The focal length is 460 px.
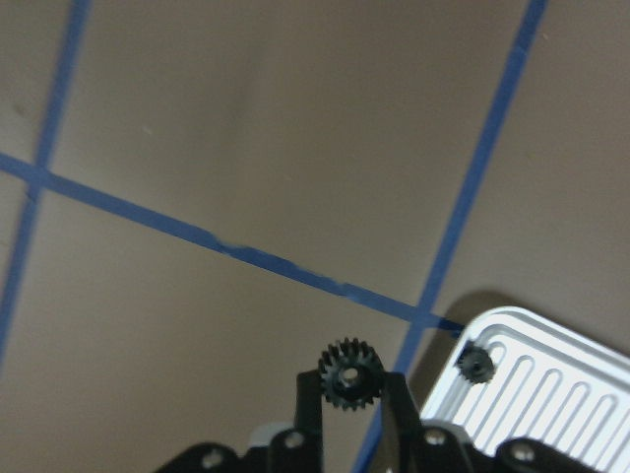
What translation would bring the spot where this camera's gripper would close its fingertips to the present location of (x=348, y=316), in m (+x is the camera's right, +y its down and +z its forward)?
(0.008, -0.008, 0.123)

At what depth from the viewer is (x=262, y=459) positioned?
4.42 inches

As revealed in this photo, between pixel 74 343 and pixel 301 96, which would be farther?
pixel 74 343

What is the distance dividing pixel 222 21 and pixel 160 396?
230 millimetres

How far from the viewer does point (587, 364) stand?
0.28 metres

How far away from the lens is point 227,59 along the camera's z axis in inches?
10.18

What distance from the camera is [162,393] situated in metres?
0.29

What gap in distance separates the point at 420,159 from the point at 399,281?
2.92 inches

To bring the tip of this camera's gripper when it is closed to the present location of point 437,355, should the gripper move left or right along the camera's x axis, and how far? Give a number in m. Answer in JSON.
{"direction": "right", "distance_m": 0.064}

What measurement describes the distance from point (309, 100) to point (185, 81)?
0.07m

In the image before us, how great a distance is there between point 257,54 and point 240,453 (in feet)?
0.81

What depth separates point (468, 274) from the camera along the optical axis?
10.96 inches

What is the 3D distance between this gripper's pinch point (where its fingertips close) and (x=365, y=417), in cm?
14.7

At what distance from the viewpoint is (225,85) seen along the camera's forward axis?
0.855 ft

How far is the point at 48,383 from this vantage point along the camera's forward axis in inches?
11.43

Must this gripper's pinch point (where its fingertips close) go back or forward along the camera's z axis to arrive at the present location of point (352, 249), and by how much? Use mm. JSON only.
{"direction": "forward", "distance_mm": 116}

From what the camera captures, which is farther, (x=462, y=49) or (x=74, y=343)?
(x=74, y=343)

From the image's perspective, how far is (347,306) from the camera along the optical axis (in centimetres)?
28.2

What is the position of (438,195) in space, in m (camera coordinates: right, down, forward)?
(0.072, -0.024, 0.271)

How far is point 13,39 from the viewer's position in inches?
10.10

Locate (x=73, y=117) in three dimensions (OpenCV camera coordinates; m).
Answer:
(-0.141, -0.069, 0.264)

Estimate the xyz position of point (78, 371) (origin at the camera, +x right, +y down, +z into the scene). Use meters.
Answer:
(-0.151, 0.086, 0.289)

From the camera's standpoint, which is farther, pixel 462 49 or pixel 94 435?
pixel 94 435

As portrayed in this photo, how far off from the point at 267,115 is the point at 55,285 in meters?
0.17

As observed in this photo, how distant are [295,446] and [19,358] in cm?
25.6
